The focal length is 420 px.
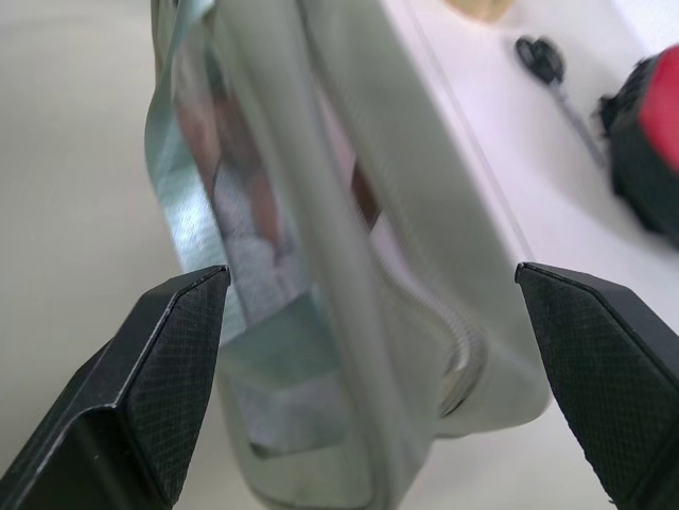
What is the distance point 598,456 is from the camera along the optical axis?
72mm

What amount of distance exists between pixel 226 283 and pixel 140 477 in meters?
0.05

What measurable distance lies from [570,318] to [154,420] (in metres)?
0.08

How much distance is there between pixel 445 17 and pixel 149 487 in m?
0.52

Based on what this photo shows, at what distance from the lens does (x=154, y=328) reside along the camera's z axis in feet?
0.22

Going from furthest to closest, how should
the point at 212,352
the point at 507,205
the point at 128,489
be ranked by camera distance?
1. the point at 507,205
2. the point at 212,352
3. the point at 128,489

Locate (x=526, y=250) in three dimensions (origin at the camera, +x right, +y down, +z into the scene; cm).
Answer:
(15.9, -0.4, 34.8)

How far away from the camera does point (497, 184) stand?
370mm

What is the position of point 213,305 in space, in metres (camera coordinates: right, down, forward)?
(-0.027, 0.011, 0.093)

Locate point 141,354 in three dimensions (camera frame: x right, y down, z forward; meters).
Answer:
(-0.029, 0.015, 0.063)

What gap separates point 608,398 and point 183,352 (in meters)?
0.07

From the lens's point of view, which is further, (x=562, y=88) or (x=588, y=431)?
(x=562, y=88)

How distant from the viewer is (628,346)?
0.06 metres

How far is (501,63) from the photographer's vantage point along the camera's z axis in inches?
18.04

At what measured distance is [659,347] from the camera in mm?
61

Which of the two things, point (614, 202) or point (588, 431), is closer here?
point (588, 431)

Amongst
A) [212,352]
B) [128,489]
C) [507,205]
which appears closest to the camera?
[128,489]

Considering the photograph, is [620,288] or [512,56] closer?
[620,288]

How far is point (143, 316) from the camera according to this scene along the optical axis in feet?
0.23

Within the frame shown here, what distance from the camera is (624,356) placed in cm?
6.5

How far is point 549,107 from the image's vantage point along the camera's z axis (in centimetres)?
45.1

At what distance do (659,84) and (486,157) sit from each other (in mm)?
199

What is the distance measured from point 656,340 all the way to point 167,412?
77 mm
